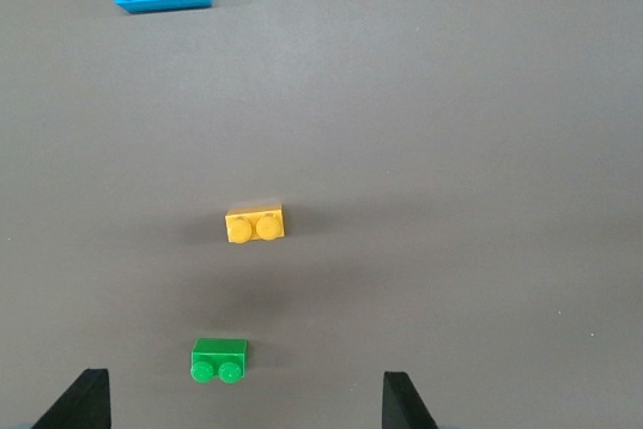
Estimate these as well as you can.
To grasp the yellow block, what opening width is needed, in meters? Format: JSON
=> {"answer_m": 0.036}
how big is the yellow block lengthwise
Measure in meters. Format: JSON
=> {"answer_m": 0.063}
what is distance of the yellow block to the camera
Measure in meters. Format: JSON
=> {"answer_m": 0.511}
